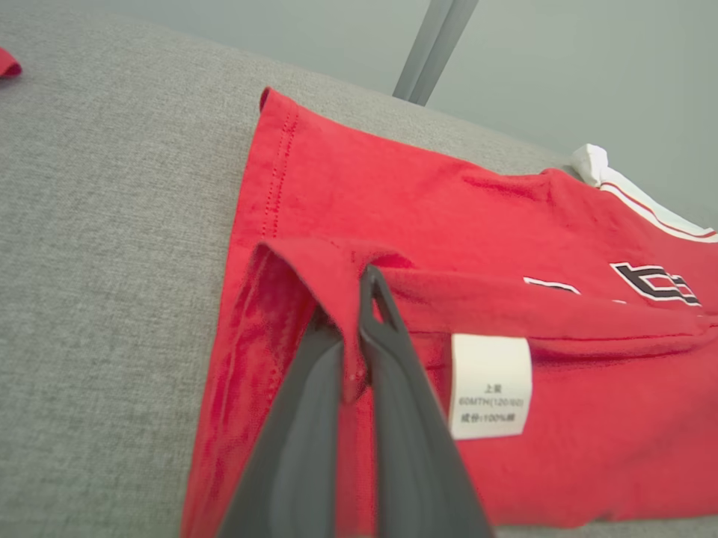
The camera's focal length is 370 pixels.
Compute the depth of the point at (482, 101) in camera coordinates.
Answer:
around 65.7 cm
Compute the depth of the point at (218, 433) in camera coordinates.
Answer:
around 9.9 cm
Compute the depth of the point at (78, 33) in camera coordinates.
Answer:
around 19.5 cm
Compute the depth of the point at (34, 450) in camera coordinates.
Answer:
around 8.4 cm
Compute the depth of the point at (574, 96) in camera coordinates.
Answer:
around 65.7 cm
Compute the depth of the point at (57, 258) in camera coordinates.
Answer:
around 11.2 cm
